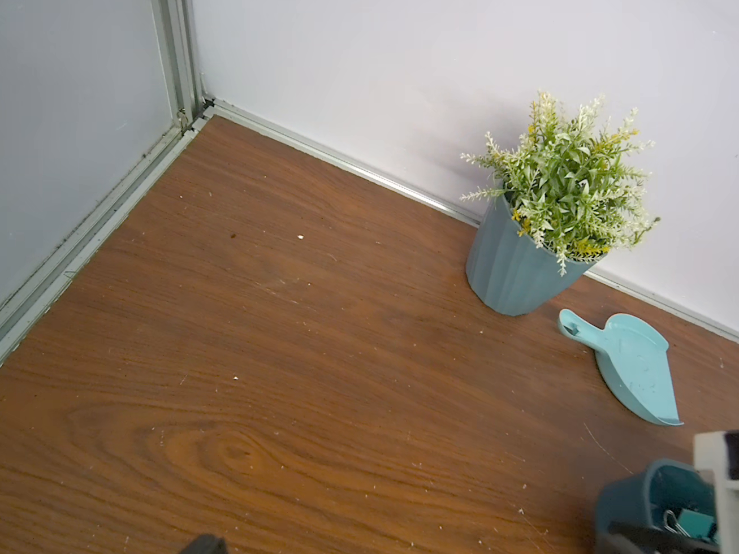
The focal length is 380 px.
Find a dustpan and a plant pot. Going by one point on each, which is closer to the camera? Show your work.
Dustpan: at (629, 346), depth ≈ 52.8 cm
Plant pot: at (512, 271), depth ≈ 42.0 cm
Compare the depths: 42.0 < 52.8
Closer to the camera: plant pot
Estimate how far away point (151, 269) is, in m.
0.368
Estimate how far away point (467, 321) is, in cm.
46.2
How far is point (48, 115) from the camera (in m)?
0.319
